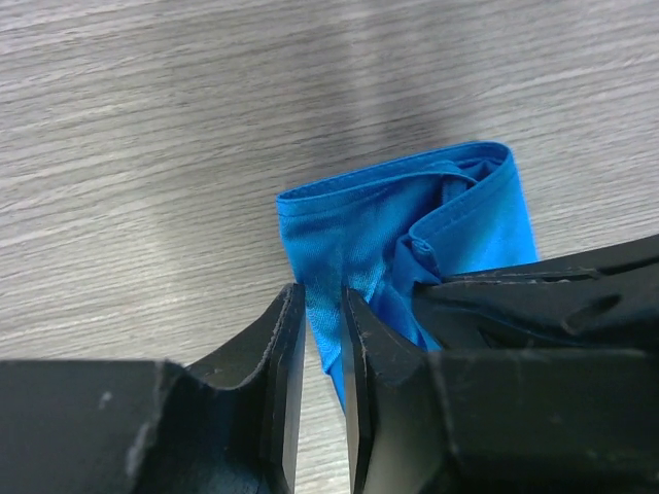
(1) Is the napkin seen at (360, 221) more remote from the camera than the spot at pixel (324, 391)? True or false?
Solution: false
